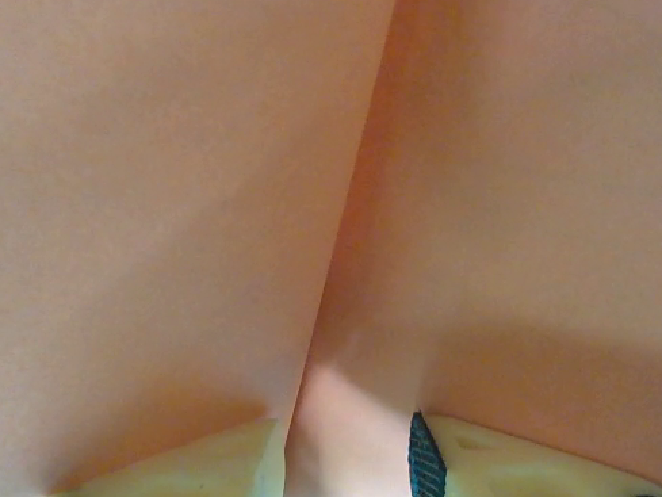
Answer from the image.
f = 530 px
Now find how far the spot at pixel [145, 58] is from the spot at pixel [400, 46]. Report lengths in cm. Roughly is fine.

4

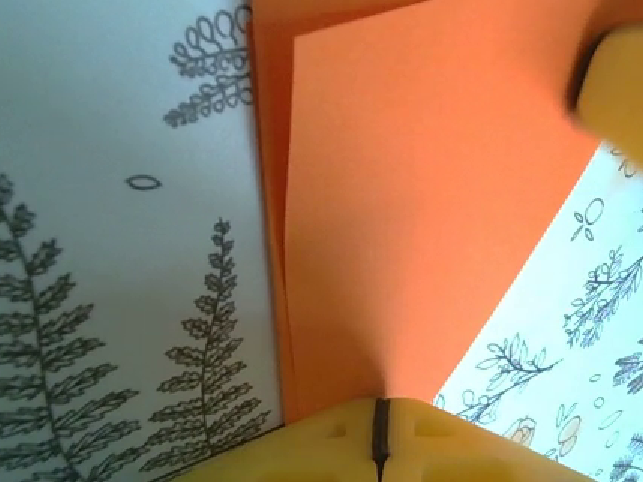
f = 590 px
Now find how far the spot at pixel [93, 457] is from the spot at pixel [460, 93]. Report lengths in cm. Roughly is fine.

6

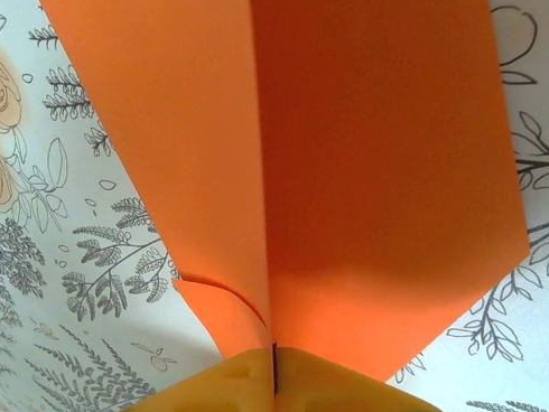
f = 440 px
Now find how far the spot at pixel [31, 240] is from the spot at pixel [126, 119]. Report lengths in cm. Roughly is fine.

9

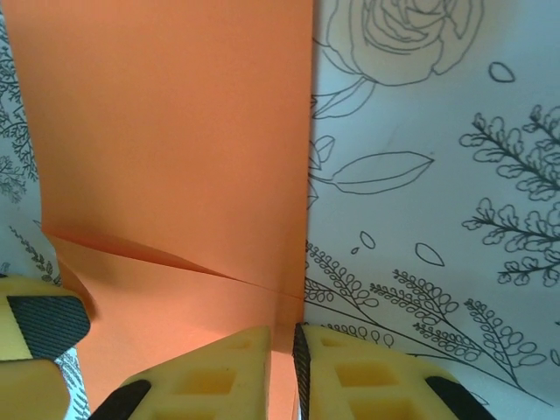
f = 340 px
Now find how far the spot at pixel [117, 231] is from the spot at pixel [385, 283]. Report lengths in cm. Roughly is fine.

8

